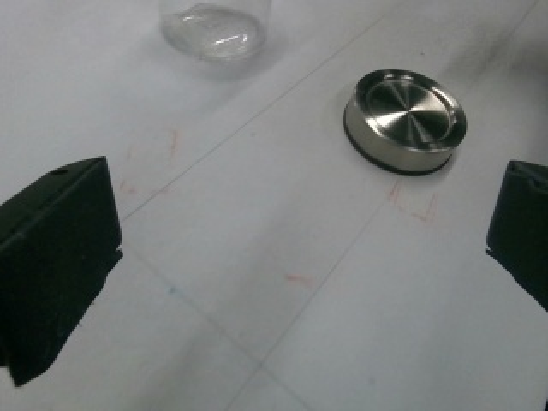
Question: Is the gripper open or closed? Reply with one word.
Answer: Open

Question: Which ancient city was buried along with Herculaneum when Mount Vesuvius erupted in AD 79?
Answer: Pompeii

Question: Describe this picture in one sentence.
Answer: A round silver lid-like object and part of a clear container sit on a white surface marked with faint lines, with two dark gripper fingers at the sides.

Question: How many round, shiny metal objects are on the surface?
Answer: There is one round, shiny metal object.

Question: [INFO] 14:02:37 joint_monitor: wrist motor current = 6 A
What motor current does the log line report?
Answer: 6 A

Question: what is distance of the lid near column 405, row 120 to the camera
Answer: Roughly 21.6 centimetres

